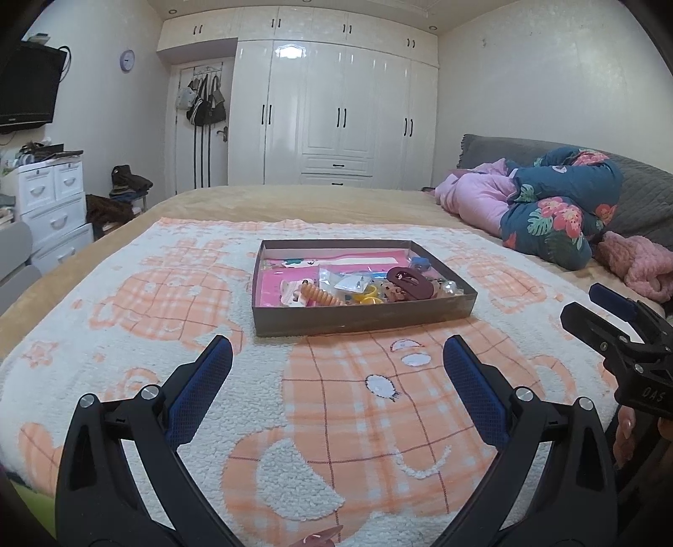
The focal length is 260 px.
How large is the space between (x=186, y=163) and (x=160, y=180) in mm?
404

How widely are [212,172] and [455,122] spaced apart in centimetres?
293.2

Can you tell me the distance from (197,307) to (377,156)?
2.794 meters

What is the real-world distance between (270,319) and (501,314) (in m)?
0.330

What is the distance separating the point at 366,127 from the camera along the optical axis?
2535mm

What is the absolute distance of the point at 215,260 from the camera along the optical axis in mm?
443

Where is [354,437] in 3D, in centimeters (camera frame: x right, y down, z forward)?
(1.4, 12.7, 16.4)

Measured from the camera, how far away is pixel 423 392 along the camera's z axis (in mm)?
209

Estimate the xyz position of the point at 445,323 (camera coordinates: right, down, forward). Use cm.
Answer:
(14.8, 7.6, 32.4)

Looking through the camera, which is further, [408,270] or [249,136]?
[249,136]

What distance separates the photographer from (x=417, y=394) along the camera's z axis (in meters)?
0.207

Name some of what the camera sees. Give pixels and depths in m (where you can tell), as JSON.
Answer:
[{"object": "yellow ring", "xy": [370, 295]}, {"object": "orange spiral tie", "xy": [324, 296]}, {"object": "clear bag", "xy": [345, 280]}, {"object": "orange-and-white blanket", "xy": [168, 320], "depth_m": 0.270}, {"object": "shallow brown box", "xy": [362, 318], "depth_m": 0.294}]

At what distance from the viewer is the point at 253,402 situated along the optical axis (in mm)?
186

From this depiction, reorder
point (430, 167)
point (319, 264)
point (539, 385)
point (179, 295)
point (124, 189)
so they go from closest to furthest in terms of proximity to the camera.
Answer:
point (539, 385) < point (179, 295) < point (319, 264) < point (124, 189) < point (430, 167)

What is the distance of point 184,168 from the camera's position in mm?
2730

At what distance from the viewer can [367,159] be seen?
2.687 meters

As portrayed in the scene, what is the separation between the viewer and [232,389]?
19.6 centimetres

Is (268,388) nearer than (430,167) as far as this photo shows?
Yes
